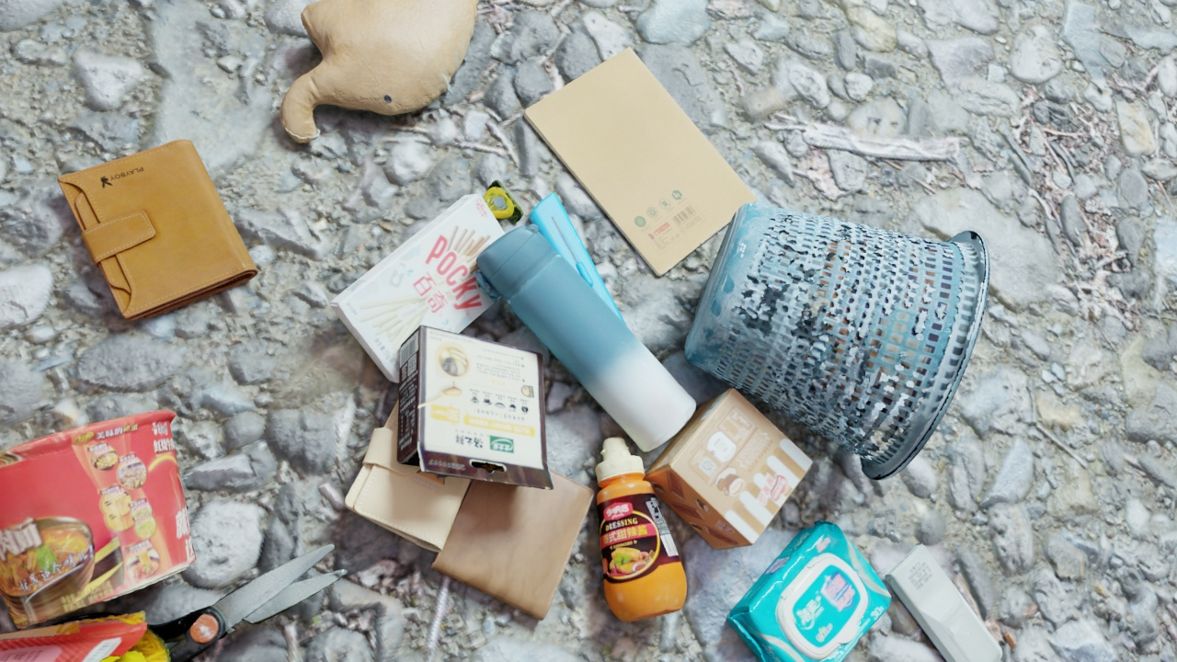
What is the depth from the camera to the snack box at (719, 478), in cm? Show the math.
Edge pixels: (774, 425), (685, 522)
Physical size across the line of sight ≈ 11.3 cm
Size in pixels = √((774 - 685)² + (522 - 425)²) = 132 px
Focal length ≈ 840 px
Distance = focal length × physical size / size in pixels = 840 × 11.3 / 132 = 71.9 cm
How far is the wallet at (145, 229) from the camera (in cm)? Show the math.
Edge pixels: (127, 156), (189, 302)
Physical size across the line of sight ≈ 12.8 cm
Size in pixels = √((189 - 127)² + (302 - 156)²) = 159 px
Distance = focal length × physical size / size in pixels = 840 × 12.8 / 159 = 67.6 cm
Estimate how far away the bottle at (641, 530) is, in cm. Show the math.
Edge pixels: (609, 437), (652, 617)
Physical size across the line of sight ≈ 15.4 cm
Size in pixels = √((652 - 609)² + (617 - 437)²) = 185 px
Distance = focal length × physical size / size in pixels = 840 × 15.4 / 185 = 69.9 cm
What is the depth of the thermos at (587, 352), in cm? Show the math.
Edge pixels: (493, 241), (678, 432)
Physical size across the line of sight ≈ 22.5 cm
Size in pixels = √((678 - 493)² + (432 - 241)²) = 266 px
Distance = focal length × physical size / size in pixels = 840 × 22.5 / 266 = 71.1 cm
